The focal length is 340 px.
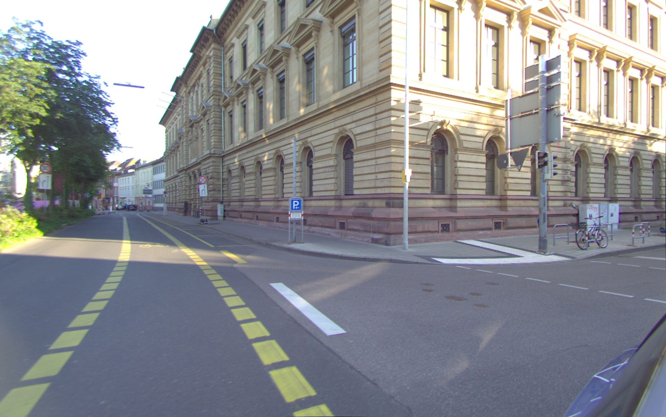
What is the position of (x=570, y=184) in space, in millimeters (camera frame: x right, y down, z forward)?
(12218, -984, 17396)

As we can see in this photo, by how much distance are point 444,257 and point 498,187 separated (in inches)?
286

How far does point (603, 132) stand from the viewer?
19.5 m

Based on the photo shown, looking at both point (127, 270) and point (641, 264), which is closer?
point (127, 270)

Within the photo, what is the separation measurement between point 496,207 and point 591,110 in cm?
1000

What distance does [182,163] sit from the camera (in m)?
44.8

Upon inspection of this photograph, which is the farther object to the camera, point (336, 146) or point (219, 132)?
point (219, 132)

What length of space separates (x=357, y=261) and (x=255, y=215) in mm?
15320

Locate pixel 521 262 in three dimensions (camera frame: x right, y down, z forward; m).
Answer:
(5.46, 1.56, 9.73)

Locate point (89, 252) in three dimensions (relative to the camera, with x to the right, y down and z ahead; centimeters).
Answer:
(-747, 144, 1075)

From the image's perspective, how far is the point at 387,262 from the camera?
32.2 feet

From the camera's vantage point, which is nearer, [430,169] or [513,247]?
[513,247]

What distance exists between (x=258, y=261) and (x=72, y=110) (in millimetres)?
14582

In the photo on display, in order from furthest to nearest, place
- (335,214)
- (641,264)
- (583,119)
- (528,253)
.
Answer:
(583,119), (335,214), (528,253), (641,264)

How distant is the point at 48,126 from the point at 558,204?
25.0 metres

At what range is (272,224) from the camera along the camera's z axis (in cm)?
2106

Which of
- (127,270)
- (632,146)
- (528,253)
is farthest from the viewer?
(632,146)

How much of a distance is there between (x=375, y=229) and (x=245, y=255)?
4934 millimetres

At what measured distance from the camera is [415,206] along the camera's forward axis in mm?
12847

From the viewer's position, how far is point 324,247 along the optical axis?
464 inches

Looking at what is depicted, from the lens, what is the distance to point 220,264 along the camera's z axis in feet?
29.0

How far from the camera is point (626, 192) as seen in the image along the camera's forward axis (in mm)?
20670

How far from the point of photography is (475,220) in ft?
46.2
